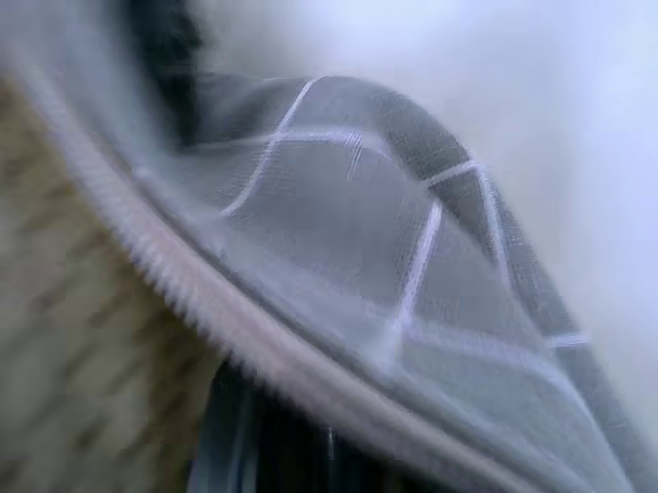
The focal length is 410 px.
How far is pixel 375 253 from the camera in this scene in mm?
66

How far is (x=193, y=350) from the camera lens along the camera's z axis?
2.56 inches

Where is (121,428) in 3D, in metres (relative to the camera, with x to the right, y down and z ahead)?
(-0.030, 0.027, 0.059)

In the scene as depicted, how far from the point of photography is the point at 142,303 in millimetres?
66

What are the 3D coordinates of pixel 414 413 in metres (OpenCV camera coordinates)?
(0.012, 0.022, 0.053)

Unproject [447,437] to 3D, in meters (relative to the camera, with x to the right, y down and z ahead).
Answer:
(0.016, 0.024, 0.052)

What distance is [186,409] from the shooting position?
0.063m

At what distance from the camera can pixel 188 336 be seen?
2.58 inches

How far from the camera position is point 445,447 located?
5.1 centimetres

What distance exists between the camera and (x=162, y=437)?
6.1 centimetres

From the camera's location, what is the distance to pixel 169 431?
0.062 metres

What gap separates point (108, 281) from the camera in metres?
0.065
